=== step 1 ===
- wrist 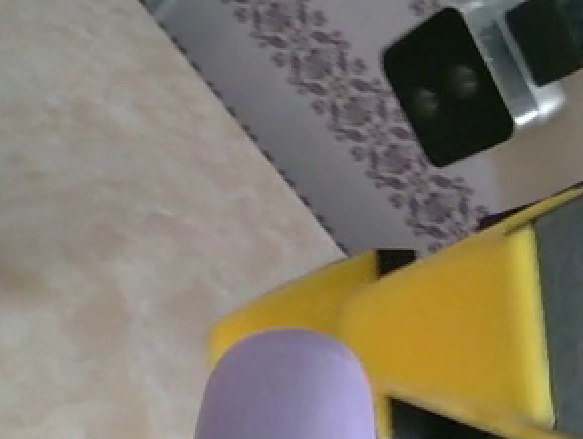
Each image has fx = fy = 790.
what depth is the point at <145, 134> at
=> Roughly 61.9 cm from the viewpoint.
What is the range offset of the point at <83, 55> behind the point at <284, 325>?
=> by 41.0 cm
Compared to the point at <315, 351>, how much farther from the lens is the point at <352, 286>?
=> Roughly 14.2 cm farther from the camera.
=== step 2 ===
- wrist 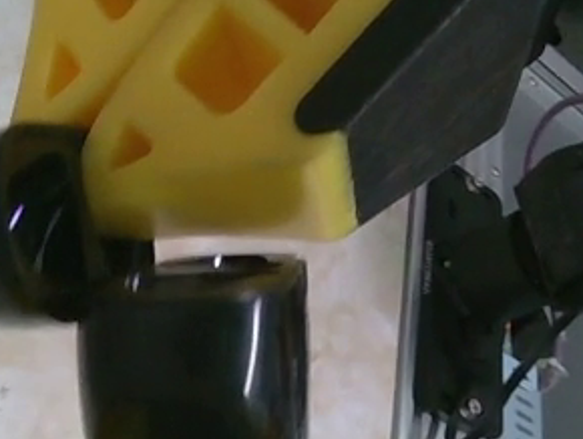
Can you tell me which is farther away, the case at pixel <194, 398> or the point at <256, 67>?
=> the point at <256, 67>
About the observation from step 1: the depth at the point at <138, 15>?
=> I'd estimate 73.6 cm.
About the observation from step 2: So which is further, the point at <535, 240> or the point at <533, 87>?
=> Probably the point at <533, 87>.
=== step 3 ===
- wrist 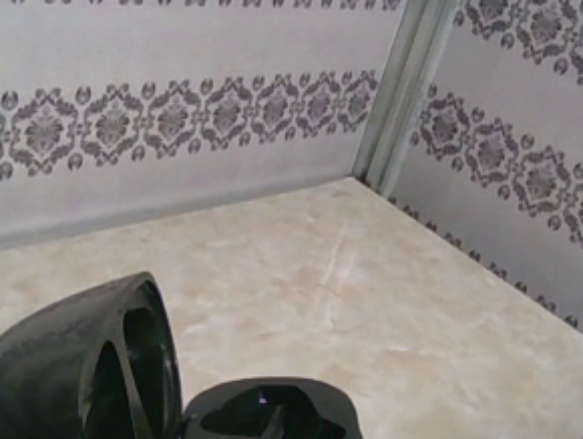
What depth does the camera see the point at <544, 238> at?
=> Around 77.1 cm.
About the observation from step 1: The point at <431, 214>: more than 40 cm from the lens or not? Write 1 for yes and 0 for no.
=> 1
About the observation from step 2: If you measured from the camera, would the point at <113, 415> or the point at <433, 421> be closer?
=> It's the point at <113, 415>.
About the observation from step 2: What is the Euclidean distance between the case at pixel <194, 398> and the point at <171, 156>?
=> 3.1 cm or so.
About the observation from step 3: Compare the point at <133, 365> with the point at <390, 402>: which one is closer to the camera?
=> Pretty sure it's the point at <133, 365>.
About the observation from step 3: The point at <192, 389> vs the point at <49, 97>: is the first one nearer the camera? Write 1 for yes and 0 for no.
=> 1
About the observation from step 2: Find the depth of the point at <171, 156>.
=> Roughly 9.0 cm from the viewpoint.
